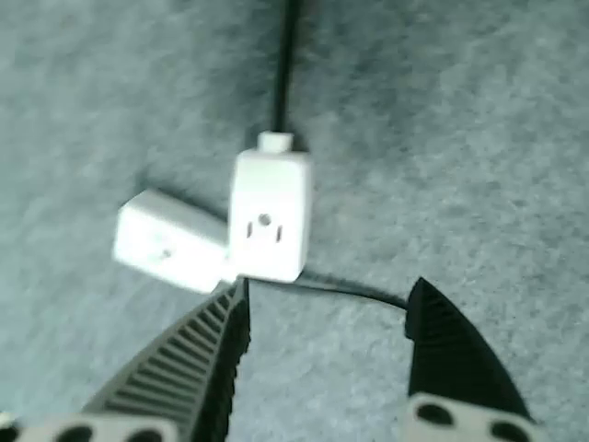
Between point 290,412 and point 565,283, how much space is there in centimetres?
15.8

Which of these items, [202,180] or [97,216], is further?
[97,216]

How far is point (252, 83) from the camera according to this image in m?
0.168

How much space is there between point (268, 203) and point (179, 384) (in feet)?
0.283

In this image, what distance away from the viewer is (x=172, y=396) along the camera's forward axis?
0.268 feet

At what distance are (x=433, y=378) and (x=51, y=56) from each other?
203mm

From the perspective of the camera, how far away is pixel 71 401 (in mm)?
294

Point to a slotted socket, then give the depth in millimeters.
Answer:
(266, 215), 161 millimeters

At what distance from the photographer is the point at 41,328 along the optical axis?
0.884 ft

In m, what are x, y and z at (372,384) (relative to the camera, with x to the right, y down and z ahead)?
(0.041, 0.084, 0.215)

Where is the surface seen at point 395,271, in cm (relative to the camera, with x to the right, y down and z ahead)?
(4.6, 2.2, 18.5)

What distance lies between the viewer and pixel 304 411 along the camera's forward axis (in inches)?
9.30

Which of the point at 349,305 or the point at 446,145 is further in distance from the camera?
the point at 349,305

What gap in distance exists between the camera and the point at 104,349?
26.1cm

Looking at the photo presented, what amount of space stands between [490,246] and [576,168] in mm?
41

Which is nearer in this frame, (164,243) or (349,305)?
(164,243)

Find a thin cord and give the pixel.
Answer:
(353, 292)

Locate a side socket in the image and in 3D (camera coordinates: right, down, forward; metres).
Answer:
[169,244], at (-0.053, 0.010, 0.179)

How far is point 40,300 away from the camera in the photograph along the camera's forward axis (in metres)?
0.258

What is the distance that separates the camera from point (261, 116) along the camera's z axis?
6.81 inches
